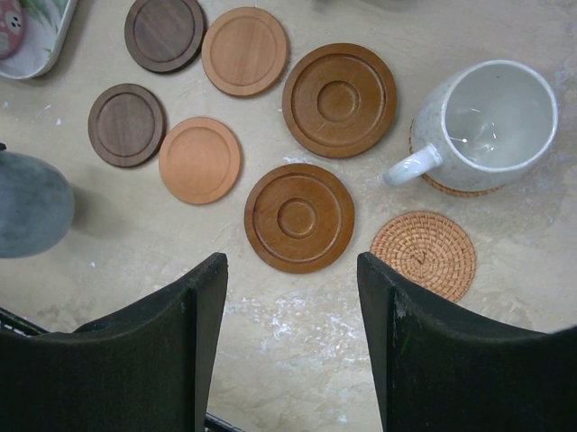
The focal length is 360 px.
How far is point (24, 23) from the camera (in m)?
0.385
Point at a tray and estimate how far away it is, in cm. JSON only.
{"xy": [49, 17], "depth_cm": 38.5}
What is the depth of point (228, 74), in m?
0.358
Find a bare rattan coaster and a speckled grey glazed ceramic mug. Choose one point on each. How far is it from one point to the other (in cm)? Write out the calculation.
Bare rattan coaster: at (424, 245), depth ≈ 33.9 cm
Speckled grey glazed ceramic mug: at (483, 128), depth ≈ 32.0 cm
Offset across the image ≈ 11.8 cm
Depth offset = 33.9 - 32.0 = 1.9 cm
Distance = √(offset across the image² + depth offset²) = √(11.8² + 1.9²) = 12.0 cm
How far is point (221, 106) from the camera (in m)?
0.366
